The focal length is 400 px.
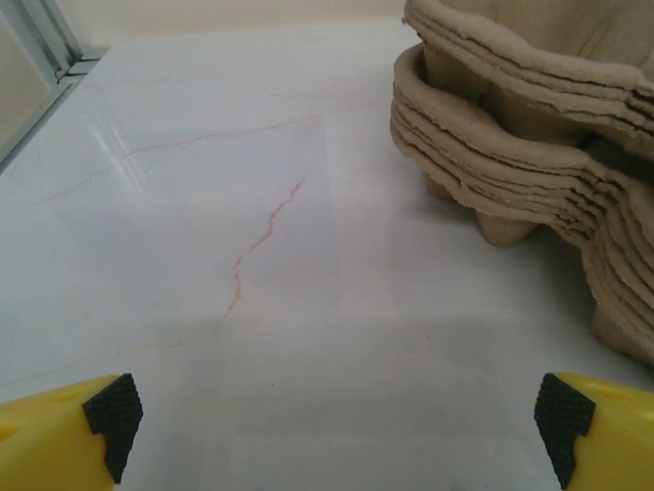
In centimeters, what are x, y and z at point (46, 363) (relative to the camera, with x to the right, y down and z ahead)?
(-12.3, 5.2, 17.4)

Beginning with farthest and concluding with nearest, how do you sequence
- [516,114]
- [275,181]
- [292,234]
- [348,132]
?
[348,132] > [275,181] > [292,234] > [516,114]

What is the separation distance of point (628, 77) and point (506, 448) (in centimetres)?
12.2

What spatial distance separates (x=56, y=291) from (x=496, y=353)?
208mm

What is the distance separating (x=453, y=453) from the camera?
138 mm

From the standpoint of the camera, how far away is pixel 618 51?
165 mm

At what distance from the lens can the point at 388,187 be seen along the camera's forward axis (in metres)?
0.227

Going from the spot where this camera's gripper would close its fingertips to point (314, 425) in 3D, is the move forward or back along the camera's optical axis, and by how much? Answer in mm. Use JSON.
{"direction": "forward", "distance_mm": 55}

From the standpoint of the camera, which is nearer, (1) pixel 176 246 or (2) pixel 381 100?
(1) pixel 176 246

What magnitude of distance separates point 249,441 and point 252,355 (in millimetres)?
34

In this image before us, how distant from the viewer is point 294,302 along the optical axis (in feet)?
0.602

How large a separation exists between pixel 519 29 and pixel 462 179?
0.284ft

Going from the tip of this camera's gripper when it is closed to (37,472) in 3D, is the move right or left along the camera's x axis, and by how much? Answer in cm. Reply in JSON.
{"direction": "left", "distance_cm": 4.9}

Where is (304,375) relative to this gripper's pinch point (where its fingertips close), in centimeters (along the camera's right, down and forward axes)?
(-1.1, 1.8, 6.7)

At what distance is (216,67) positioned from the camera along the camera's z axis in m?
0.343

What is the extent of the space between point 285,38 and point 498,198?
0.298 metres

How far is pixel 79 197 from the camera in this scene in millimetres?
245

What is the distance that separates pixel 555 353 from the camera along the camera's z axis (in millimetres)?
158

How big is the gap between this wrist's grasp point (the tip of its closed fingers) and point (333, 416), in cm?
6.3

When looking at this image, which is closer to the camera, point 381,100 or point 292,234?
point 292,234

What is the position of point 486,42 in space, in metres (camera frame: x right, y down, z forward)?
(0.050, -0.063, 0.124)

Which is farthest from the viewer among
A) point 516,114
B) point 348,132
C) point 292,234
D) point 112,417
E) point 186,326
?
point 348,132

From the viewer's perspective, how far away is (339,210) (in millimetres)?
219

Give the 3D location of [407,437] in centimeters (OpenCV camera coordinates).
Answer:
(2.8, 6.9, 14.3)

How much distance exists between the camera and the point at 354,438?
0.144 m

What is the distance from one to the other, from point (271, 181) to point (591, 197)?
0.163 metres

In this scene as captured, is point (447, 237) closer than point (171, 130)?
Yes
